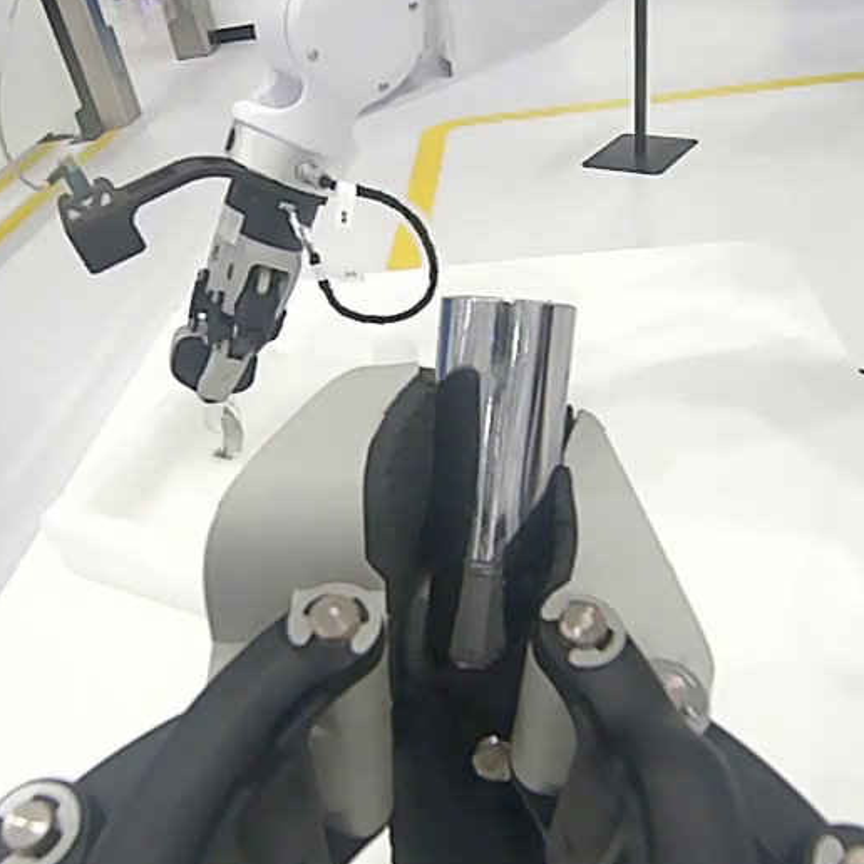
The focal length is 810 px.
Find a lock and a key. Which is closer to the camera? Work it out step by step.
Lock: at (504, 374), depth ≈ 11.5 cm
Key: at (228, 432), depth ≈ 58.3 cm
Compare the depths: 11.5 < 58.3
Closer: lock
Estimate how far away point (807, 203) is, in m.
2.170
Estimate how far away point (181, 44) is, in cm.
481.1
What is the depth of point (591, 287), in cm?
73.1
